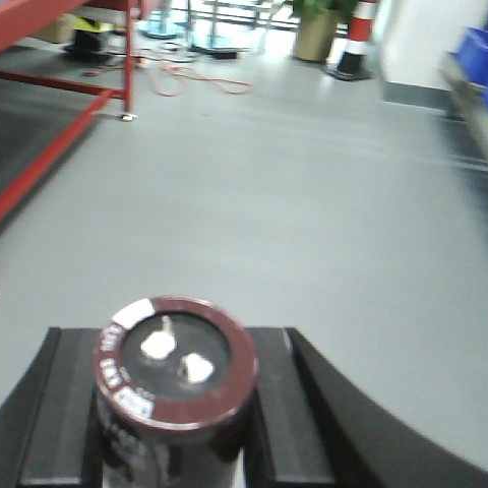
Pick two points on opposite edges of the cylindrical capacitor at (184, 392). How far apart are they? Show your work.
True size ≈ 3.0 cm
Edge pixels: (98, 392), (252, 392)
Size in pixels = 252 − 98 = 154 px
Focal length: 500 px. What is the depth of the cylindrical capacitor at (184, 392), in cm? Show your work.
Distance = focal length × true size / size in pixels = 500 × 3.0 / 154 = 9.7 cm
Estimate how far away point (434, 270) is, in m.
1.782
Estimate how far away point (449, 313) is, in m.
1.614
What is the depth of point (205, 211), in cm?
201.0
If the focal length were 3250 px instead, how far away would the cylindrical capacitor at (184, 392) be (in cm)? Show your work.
Distance = focal length × true size / size in pixels = 3250 × 3.0 / 154 = 63.3 cm
